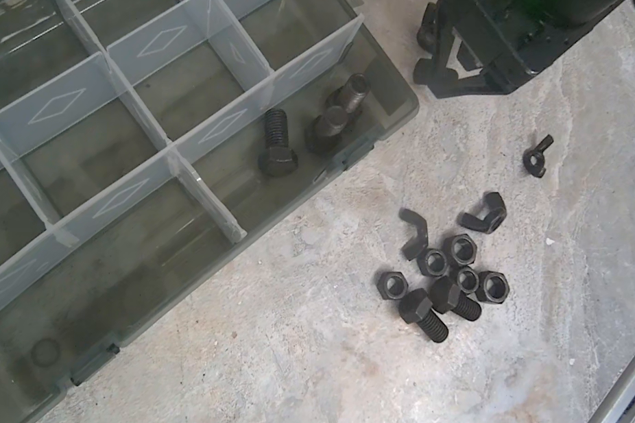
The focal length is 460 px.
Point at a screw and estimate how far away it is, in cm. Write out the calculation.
Pixel: (276, 160)
Edges: (277, 108), (277, 177)
Apparent size = 177 - 108 = 69 px
Physical size ~ 4.4 cm
Depth = focal length * physical size / apparent size = 460 * 4.4 / 69 = 29.3 cm
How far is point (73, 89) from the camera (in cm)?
26.4
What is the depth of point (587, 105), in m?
0.384
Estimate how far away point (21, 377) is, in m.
0.265
